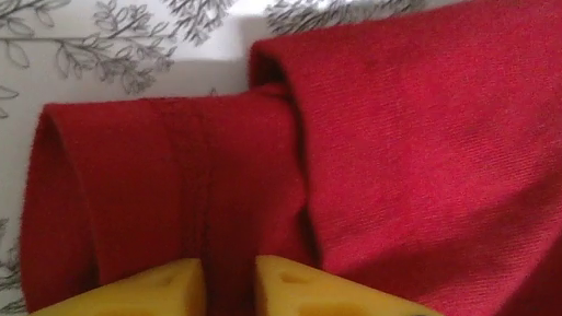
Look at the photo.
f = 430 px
How far would the fingers have to move in a straight line to touch the red cloth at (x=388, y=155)? Reply in plain English. Answer: The separation between the fingertips and the red cloth measures 4.4 centimeters.
